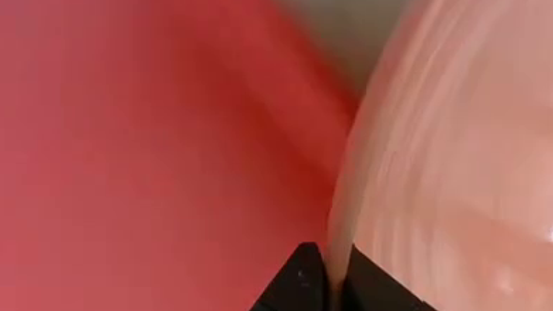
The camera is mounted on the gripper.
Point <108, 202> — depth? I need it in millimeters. 184 millimeters
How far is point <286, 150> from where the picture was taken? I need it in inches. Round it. 7 inches
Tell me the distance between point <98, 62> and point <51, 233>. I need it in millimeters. 72 millimeters
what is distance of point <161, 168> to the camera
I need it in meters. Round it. 0.18 meters
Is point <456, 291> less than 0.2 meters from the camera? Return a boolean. True
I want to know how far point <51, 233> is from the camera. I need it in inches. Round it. 7 inches
